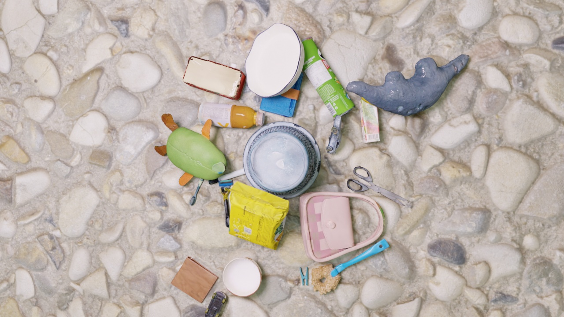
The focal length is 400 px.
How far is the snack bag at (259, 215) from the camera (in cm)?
109.8
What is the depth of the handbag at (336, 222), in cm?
113.3
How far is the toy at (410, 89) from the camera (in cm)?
107.7
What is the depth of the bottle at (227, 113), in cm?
117.0
